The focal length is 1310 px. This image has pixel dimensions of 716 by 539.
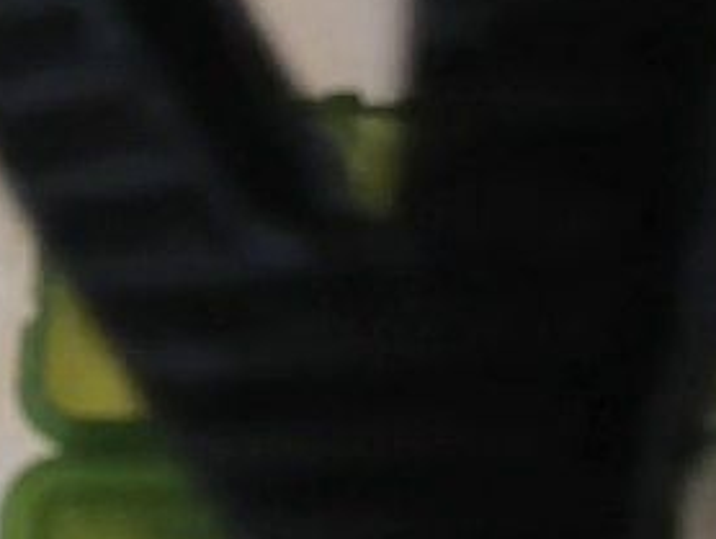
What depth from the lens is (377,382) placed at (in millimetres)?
43

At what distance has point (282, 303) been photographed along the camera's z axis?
0.044 meters

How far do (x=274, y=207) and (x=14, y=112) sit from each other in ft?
0.033

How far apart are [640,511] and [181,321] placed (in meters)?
0.017

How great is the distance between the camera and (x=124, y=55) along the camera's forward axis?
4.5cm

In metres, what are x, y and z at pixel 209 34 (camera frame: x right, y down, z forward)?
(-0.006, -0.009, 0.050)

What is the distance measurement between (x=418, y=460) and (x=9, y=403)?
78 mm

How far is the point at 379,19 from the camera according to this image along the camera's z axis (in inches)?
5.14

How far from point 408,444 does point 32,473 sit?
0.048 m

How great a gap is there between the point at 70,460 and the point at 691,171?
0.195 ft

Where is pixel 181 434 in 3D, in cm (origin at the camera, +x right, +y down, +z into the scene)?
(-0.6, 0.6, 4.8)

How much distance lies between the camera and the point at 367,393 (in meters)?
0.044

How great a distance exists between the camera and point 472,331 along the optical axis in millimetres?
41

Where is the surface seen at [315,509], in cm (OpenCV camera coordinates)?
(-0.1, 0.8, 4.6)

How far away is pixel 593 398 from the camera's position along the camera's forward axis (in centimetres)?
4.1

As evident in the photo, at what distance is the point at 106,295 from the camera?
47 mm

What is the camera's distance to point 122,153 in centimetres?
4.5
